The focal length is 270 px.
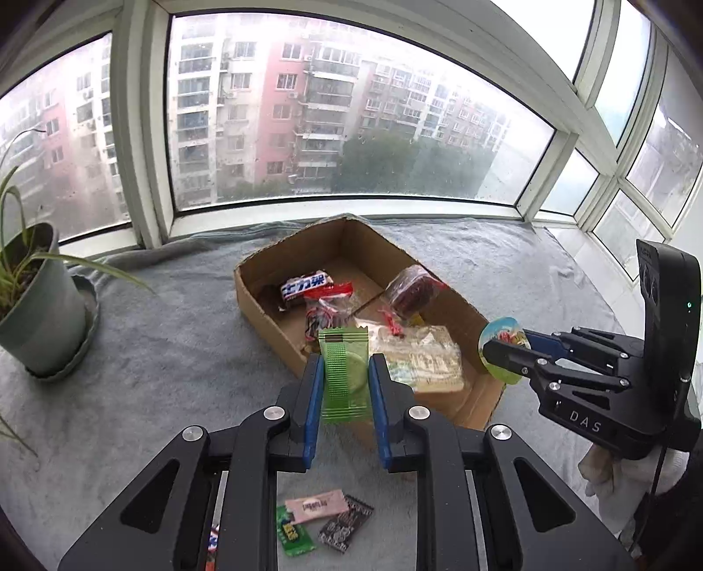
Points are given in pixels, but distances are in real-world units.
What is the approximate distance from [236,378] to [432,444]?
8.23 inches

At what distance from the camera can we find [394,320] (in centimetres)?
26.3

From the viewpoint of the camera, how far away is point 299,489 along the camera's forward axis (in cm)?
17.6

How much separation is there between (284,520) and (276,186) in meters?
0.41

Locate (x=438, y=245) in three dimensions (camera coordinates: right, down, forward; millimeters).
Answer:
(158, -81, 443)

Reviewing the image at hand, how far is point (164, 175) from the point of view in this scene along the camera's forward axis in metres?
0.26

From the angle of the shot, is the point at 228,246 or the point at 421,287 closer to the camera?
the point at 421,287

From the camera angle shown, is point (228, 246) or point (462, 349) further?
point (228, 246)

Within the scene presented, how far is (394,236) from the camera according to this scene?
1.408 ft

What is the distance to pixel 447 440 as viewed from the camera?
65mm

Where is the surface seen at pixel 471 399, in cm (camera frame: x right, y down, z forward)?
(13.1, 11.3, 24.6)

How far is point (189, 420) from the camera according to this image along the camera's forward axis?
0.619 feet

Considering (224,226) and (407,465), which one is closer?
(407,465)

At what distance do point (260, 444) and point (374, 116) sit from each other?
0.41m

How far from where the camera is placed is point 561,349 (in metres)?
0.15

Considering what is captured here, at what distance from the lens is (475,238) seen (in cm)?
49.5

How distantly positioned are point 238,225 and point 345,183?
185 mm

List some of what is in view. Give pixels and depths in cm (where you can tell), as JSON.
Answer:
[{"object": "green wrapped snack", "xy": [344, 378], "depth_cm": 12.0}, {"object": "potted plant", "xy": [42, 303]}, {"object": "open cardboard box", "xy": [259, 303]}, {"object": "black packet", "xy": [348, 525], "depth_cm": 15.5}]
